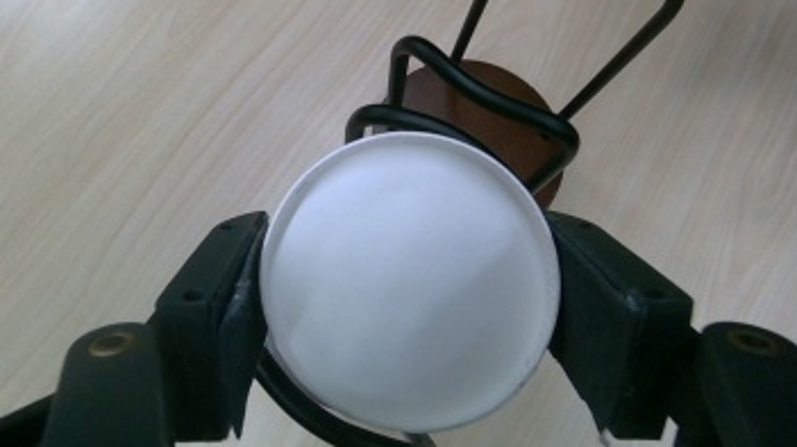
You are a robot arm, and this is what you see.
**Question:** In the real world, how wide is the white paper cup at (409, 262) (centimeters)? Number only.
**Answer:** 5.1

